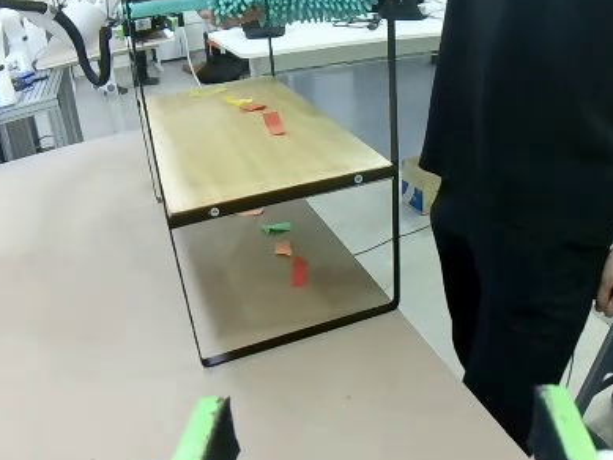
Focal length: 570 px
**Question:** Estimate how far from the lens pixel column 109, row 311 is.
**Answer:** The camera is separated from pixel column 109, row 311 by 621 mm.

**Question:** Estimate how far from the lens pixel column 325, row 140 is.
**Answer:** The camera is separated from pixel column 325, row 140 by 571 mm.

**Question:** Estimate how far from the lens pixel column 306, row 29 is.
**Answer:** The camera is separated from pixel column 306, row 29 by 2241 mm.

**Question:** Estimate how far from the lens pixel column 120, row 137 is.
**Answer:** The camera is separated from pixel column 120, row 137 by 1157 mm.

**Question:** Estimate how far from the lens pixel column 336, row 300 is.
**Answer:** The camera is separated from pixel column 336, row 300 by 602 mm.

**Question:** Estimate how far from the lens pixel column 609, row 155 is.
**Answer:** The camera is separated from pixel column 609, row 155 by 557 mm.

